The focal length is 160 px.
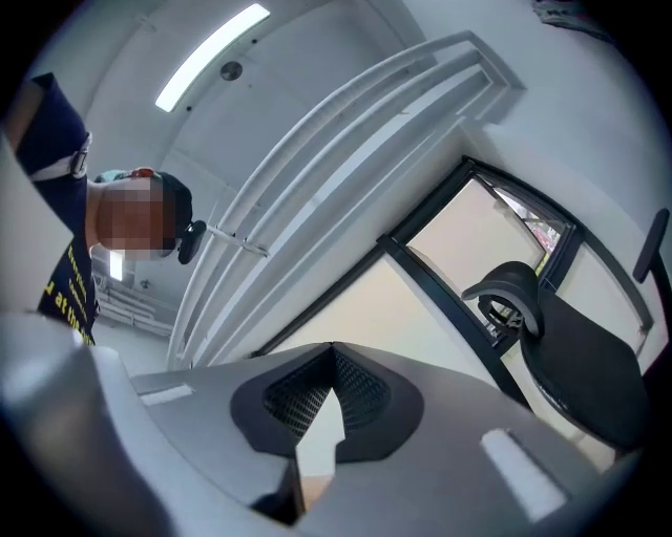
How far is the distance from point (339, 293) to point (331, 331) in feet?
0.969

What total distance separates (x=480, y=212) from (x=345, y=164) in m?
0.950

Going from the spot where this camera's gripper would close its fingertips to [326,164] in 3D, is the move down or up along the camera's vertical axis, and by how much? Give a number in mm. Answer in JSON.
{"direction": "up", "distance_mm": 609}

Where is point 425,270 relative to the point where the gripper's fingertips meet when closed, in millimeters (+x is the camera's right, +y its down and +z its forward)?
(498, -29, 689)

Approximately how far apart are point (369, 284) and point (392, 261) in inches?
8.79

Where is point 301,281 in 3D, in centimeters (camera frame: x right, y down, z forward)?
(-21.7, 10.3, 100.9)

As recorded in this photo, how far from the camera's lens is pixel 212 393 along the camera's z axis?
43 millimetres

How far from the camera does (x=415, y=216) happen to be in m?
0.931

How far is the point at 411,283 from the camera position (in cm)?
90.9

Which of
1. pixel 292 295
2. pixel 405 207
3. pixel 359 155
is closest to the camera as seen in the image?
pixel 359 155

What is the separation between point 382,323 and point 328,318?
1.415ft

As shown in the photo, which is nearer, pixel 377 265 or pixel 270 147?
pixel 377 265

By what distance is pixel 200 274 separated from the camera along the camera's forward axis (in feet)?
2.813

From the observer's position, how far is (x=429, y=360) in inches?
27.30

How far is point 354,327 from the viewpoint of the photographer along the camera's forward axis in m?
1.024

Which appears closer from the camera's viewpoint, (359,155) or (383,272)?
(359,155)

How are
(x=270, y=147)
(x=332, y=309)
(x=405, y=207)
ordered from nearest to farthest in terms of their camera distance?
(x=405, y=207), (x=332, y=309), (x=270, y=147)

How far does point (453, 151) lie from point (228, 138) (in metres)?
1.942

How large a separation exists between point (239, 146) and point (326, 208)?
127.8 centimetres

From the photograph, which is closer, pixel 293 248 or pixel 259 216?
pixel 293 248

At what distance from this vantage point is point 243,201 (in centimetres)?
73.4

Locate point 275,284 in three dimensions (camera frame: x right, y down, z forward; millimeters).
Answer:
(-455, 145, 1159)

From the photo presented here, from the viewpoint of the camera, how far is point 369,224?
0.924m

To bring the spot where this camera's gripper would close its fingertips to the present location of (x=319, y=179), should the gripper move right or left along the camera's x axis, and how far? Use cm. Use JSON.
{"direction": "left", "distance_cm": 8.2}

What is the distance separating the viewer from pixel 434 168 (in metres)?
0.816

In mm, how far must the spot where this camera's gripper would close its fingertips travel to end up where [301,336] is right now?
1304

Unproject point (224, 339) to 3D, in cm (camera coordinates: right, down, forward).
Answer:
(-120.8, 80.1, 142.8)
